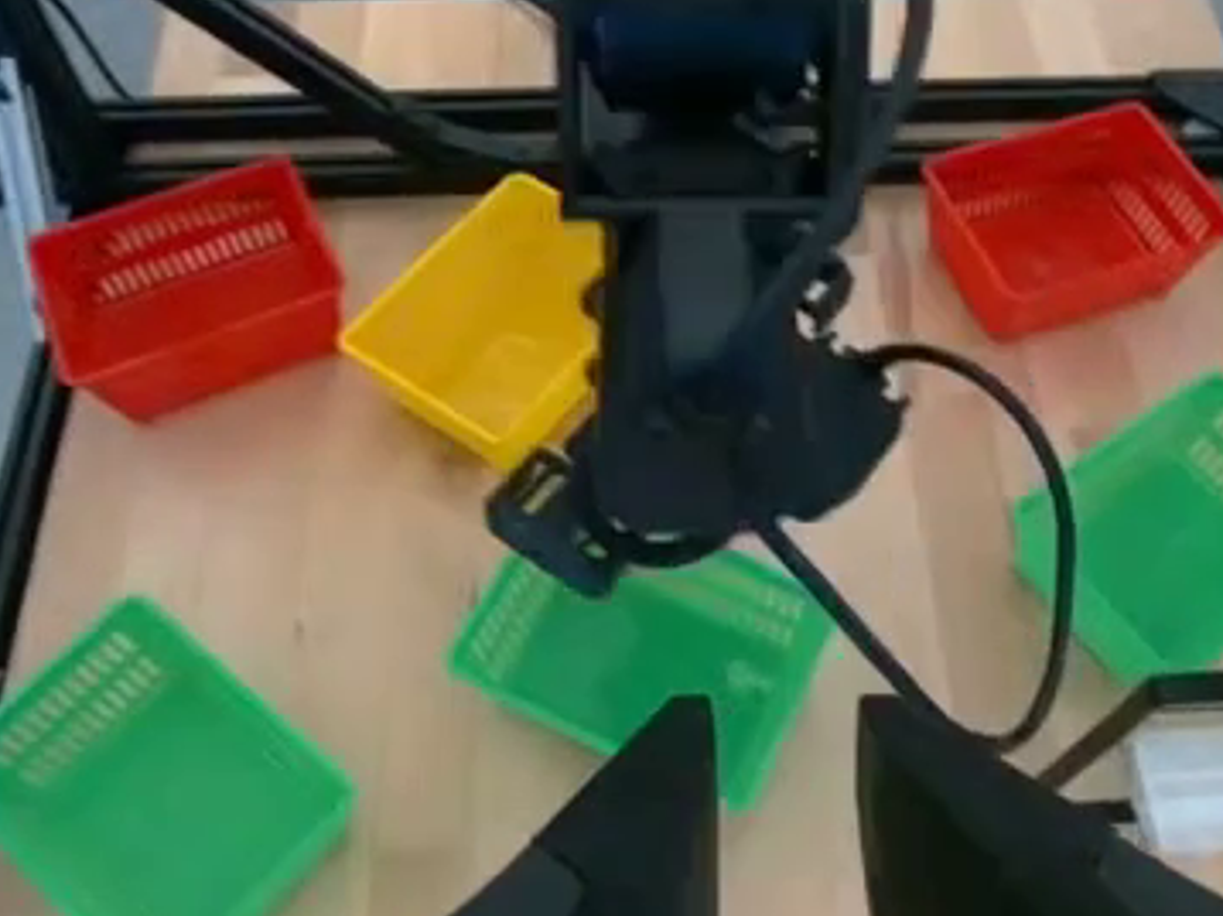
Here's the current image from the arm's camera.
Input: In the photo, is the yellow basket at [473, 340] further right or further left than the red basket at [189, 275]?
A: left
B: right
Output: B
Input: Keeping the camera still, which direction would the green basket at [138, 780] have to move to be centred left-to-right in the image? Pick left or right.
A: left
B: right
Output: B
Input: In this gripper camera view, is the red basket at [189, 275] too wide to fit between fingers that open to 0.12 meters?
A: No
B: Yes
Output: B
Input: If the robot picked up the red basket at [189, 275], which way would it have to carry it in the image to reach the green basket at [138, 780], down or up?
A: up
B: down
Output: B
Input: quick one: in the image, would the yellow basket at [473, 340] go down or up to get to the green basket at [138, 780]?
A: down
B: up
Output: A
